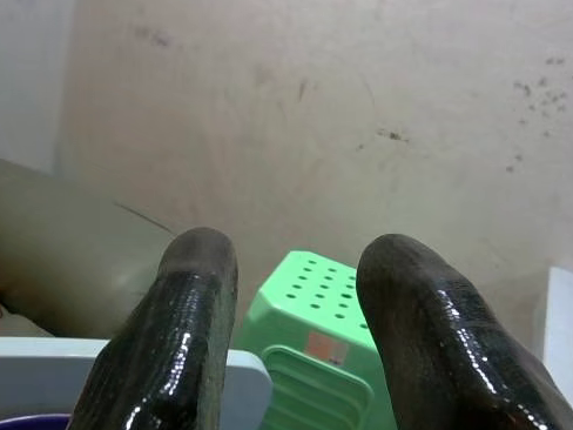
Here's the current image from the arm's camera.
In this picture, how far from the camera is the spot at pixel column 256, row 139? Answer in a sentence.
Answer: Measured from the camera, the spot at pixel column 256, row 139 is 106.8 cm away.
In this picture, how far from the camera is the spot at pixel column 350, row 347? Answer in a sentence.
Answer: Measured from the camera, the spot at pixel column 350, row 347 is 69.3 cm away.
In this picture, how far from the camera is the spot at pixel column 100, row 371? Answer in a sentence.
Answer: Measured from the camera, the spot at pixel column 100, row 371 is 6.1 cm away.
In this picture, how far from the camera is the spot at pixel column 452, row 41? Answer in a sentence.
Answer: Measured from the camera, the spot at pixel column 452, row 41 is 86.7 cm away.
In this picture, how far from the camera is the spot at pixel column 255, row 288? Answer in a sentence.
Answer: Measured from the camera, the spot at pixel column 255, row 288 is 112.6 cm away.
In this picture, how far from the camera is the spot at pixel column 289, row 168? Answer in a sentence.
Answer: Measured from the camera, the spot at pixel column 289, row 168 is 103.9 cm away.
